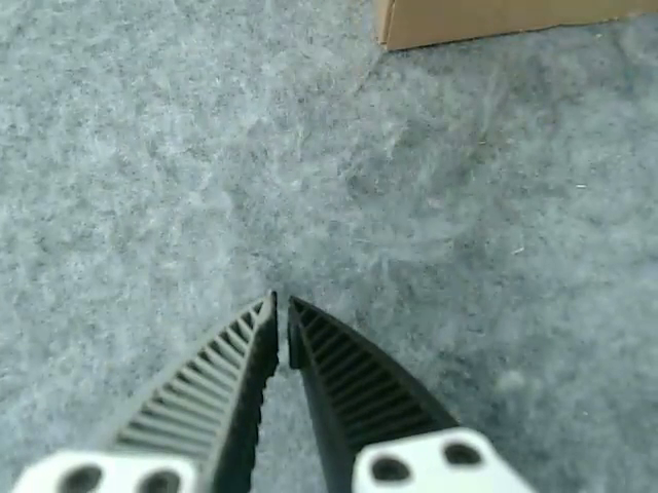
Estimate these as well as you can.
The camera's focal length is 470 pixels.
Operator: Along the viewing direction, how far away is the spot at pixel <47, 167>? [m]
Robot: Roughly 0.177 metres.
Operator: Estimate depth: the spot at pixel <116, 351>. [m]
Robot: Roughly 0.162 metres.
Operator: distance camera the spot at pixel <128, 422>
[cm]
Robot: Roughly 9.0 centimetres.
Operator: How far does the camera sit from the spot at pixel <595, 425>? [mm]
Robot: Roughly 151 millimetres.
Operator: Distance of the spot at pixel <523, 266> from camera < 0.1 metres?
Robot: No.
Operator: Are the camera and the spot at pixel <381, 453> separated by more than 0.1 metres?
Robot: No.
